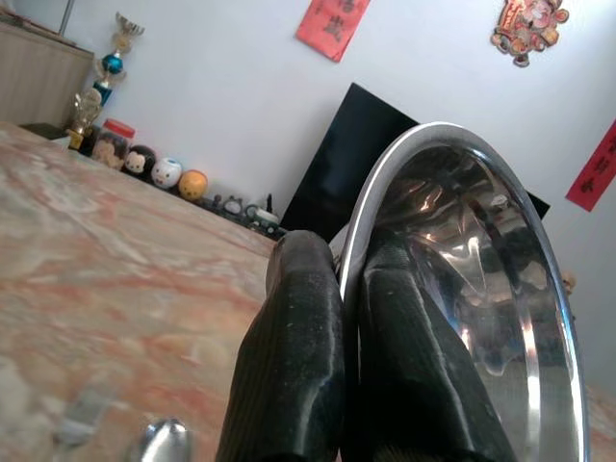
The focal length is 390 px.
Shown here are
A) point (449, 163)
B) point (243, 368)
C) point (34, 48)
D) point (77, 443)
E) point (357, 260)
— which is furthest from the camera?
point (34, 48)

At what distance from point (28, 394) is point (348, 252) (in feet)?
1.013

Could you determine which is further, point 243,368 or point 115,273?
point 115,273

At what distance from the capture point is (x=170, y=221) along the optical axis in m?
0.732

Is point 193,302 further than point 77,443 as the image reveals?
Yes

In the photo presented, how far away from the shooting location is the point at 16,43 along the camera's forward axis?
94.3 cm

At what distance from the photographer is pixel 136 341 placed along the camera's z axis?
38.3 cm

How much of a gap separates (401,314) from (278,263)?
2.8cm

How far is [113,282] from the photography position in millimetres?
458

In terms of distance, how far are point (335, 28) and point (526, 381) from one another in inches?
61.52

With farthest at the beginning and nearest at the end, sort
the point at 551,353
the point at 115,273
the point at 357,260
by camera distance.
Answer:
1. the point at 115,273
2. the point at 551,353
3. the point at 357,260

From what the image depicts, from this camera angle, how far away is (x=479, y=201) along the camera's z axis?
6.61 inches

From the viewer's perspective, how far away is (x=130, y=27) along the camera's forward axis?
1.351 metres

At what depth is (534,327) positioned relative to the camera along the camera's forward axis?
0.595ft

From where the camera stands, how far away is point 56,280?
40.9cm

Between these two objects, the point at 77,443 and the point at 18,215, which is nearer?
the point at 77,443

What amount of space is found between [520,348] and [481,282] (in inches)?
1.40

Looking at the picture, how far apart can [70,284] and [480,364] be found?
16.17 inches

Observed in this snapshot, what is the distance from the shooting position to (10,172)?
59.3 centimetres

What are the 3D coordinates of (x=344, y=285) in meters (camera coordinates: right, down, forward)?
(0.007, 0.011, 0.078)

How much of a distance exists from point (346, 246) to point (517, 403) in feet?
0.470

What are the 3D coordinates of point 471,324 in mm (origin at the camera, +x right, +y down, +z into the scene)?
(75, 44, 181)

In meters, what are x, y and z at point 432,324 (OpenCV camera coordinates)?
(0.020, 0.015, 0.063)
